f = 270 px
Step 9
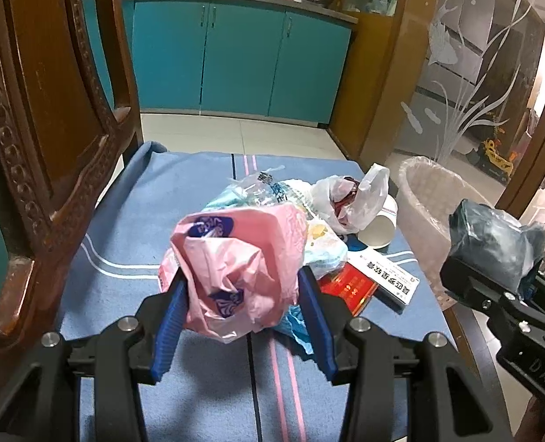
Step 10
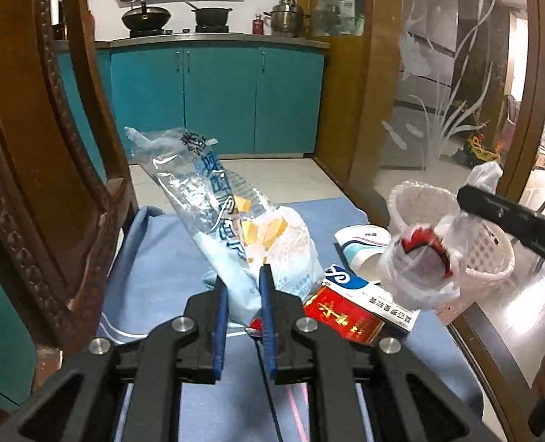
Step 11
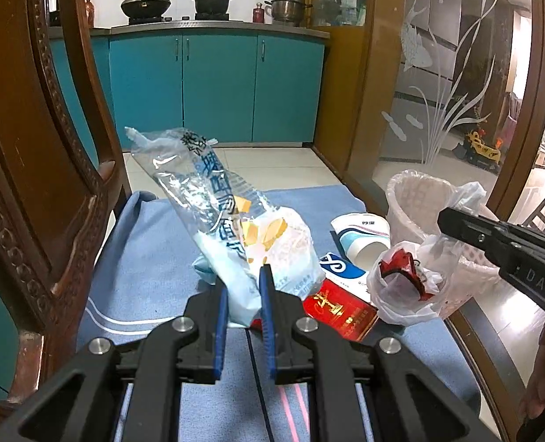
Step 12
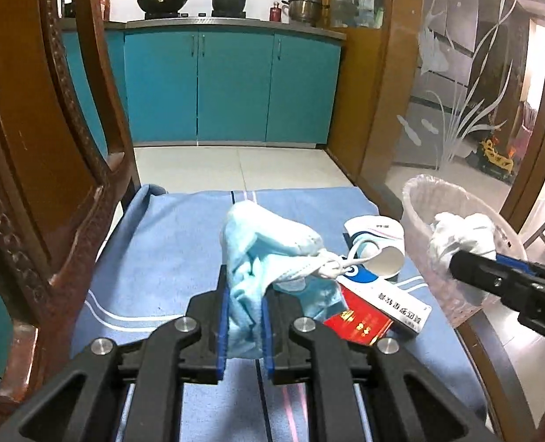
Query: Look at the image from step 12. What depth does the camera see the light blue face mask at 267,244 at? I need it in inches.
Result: 4.3 inches
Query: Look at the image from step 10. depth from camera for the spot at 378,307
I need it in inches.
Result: 11.4 inches
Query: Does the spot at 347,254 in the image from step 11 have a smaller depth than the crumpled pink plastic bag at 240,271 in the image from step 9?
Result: no
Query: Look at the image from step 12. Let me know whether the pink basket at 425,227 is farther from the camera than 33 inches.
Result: no
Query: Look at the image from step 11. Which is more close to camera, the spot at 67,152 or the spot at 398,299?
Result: the spot at 398,299
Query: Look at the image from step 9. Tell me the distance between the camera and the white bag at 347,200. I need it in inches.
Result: 11.1 inches
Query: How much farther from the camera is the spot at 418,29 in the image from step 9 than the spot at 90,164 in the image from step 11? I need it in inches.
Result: 21.8 inches
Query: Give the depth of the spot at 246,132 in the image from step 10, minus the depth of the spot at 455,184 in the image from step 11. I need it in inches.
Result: 33.0 inches
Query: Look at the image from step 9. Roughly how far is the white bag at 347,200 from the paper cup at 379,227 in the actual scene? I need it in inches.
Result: 2.7 inches
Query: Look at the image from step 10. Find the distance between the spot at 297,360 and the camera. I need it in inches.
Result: 2.6 inches
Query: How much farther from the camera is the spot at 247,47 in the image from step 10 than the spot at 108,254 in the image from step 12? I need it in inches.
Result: 39.8 inches
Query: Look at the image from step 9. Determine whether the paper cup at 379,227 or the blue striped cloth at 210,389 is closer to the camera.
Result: the blue striped cloth
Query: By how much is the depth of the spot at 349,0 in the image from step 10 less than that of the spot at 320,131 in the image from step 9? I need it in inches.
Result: 22.9 inches
